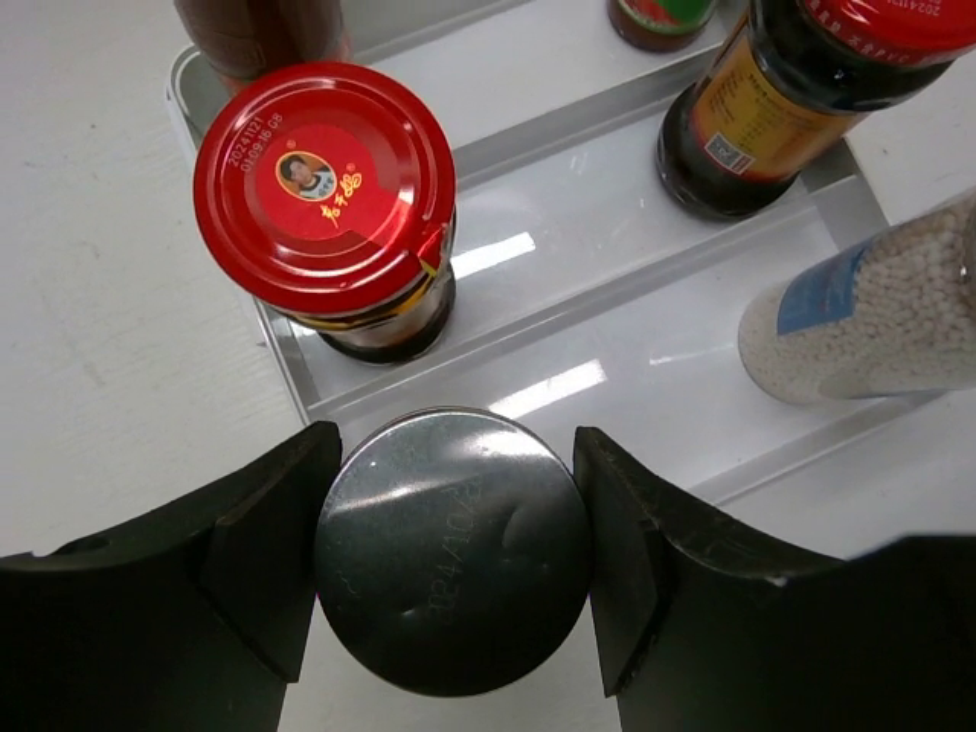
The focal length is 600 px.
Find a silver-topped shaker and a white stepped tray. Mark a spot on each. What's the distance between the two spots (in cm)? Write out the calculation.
Silver-topped shaker: at (452, 549), depth ≈ 11.5 cm
White stepped tray: at (610, 197), depth ≈ 29.3 cm
Difference across the image ≈ 13.9 cm
Depth difference = 29.3 - 11.5 = 17.8 cm
Distance = √(difference across the image² + depth difference²) = √(13.9² + 17.8²) = 22.6 cm
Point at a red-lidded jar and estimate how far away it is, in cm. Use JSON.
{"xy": [324, 183], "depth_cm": 14.9}
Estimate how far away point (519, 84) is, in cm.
29.9
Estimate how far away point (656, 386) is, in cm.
28.3
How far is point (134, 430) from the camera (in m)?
0.284
